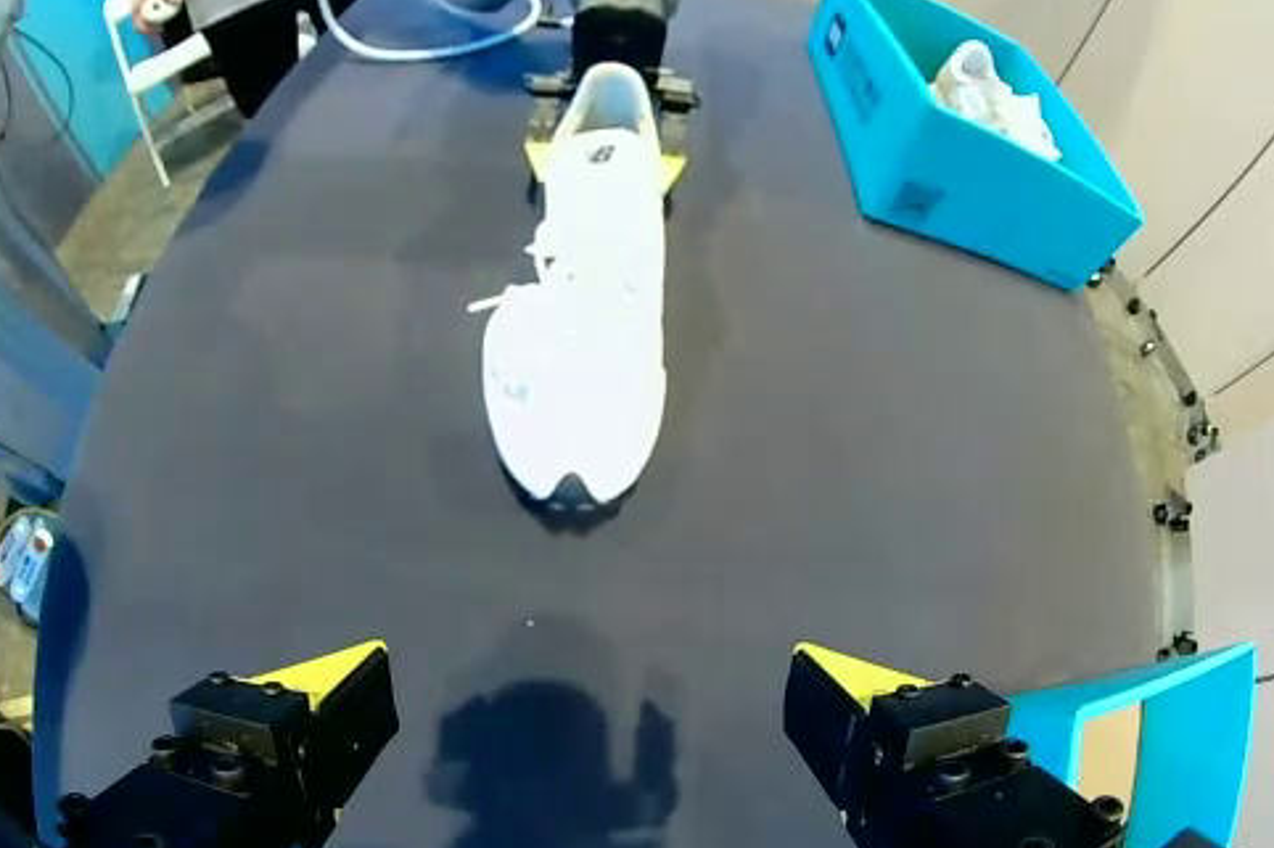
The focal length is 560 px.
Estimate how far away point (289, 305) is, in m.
0.36
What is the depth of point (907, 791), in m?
0.06
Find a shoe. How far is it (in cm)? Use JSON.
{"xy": [574, 376], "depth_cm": 26.8}
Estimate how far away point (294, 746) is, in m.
0.06
